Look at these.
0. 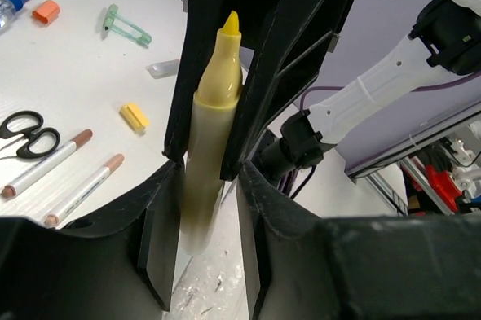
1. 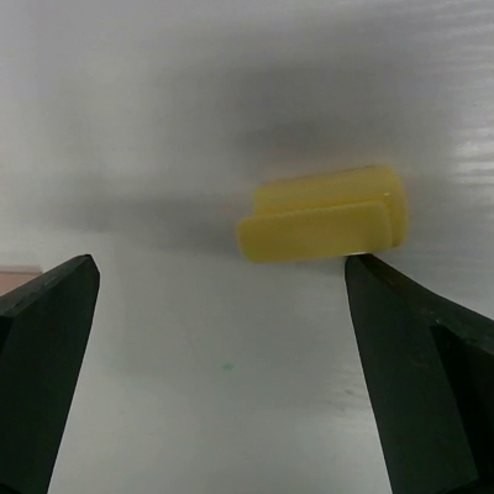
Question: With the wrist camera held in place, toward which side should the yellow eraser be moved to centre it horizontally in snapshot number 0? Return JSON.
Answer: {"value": "right"}

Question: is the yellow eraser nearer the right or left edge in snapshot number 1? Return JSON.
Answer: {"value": "right"}

